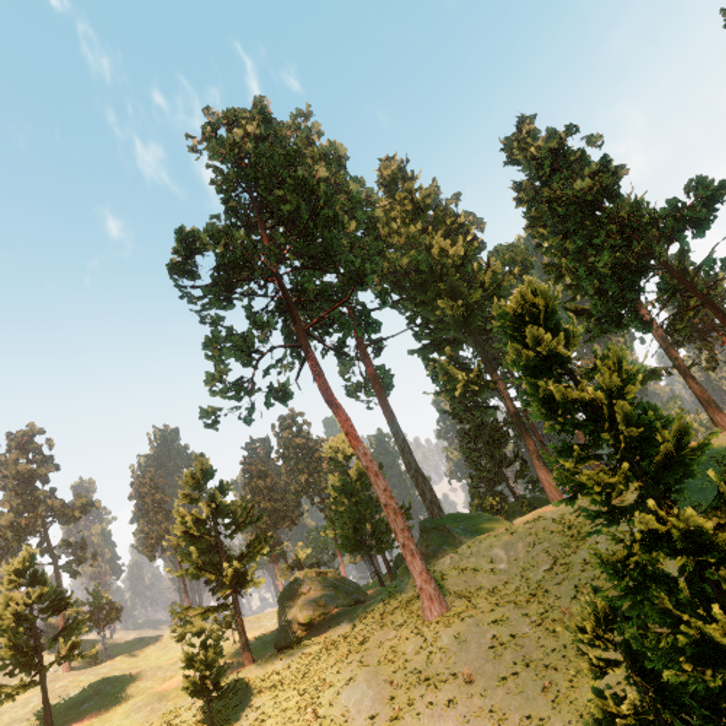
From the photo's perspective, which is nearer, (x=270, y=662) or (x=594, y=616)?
(x=594, y=616)

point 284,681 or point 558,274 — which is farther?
point 558,274

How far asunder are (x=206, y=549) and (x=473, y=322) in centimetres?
3648

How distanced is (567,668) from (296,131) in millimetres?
65733

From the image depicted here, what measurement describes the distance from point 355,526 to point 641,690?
112 ft

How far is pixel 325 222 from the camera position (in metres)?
42.9

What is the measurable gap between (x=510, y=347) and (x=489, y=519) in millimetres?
36227

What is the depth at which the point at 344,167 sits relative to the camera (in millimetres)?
58817

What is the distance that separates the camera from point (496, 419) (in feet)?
207

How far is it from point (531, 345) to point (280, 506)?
62324 millimetres

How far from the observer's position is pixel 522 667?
21.9 meters

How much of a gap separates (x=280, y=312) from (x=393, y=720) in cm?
3177

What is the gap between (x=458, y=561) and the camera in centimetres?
3520

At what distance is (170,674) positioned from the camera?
3804 cm

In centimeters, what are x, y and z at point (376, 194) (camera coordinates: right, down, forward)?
(157, -2037, 5828)

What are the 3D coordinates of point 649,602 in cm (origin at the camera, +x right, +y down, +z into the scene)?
(652, 544, 1018)

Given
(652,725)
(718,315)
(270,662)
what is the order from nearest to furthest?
(652,725)
(718,315)
(270,662)

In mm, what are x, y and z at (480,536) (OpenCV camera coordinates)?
(9619, 14292, 37117)

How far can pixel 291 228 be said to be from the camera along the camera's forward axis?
42.2 metres

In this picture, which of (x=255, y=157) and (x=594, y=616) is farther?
(x=255, y=157)

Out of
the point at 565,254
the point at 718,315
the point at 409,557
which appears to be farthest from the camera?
the point at 565,254

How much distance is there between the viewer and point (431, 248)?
192ft

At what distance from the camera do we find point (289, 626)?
34.6 metres
